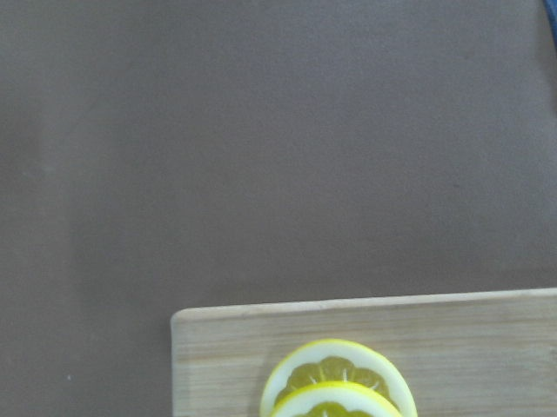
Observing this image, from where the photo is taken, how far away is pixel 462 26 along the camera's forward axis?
0.648ft

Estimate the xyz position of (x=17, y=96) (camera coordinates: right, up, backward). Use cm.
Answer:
(-13.8, 5.8, -21.2)

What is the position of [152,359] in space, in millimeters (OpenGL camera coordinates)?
(-59, -71, -188)

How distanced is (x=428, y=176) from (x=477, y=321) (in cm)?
6.7

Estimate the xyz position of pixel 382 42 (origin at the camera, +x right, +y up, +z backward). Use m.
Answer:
(0.051, 0.082, -0.200)

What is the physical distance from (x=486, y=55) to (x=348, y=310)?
140 mm

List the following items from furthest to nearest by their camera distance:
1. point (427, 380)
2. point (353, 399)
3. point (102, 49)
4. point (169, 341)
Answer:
point (102, 49), point (169, 341), point (427, 380), point (353, 399)

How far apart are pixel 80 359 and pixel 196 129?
4.88 inches

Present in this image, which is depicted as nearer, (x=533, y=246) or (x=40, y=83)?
(x=533, y=246)

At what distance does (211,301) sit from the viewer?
0.623ft

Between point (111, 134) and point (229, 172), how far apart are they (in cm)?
6.5

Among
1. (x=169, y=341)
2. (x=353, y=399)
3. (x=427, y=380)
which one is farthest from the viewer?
(x=169, y=341)

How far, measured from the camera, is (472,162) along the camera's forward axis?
189 millimetres

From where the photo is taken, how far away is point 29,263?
0.655ft

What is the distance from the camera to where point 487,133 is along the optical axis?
0.623 feet

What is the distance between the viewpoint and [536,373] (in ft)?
0.521

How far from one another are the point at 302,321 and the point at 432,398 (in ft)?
0.196

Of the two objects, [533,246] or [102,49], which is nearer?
[533,246]

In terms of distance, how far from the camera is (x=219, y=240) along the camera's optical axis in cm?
19.4

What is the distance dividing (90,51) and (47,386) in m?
0.170

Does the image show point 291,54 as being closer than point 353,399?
No

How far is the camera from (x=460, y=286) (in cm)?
18.1

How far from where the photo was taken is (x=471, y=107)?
19.2 centimetres
